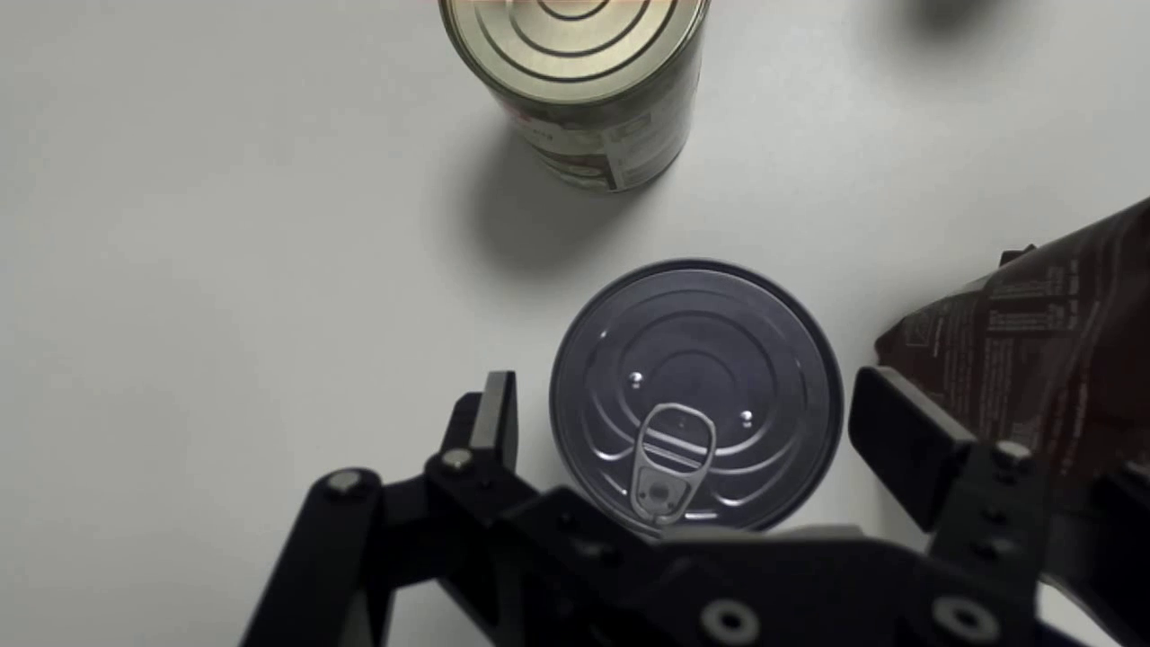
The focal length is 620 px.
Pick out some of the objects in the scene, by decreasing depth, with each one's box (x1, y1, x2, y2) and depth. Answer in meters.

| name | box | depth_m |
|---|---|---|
| dark brown bag | [876, 199, 1150, 490] | 0.170 |
| tin can | [440, 0, 709, 191] | 0.163 |
| tin can | [550, 260, 844, 536] | 0.161 |

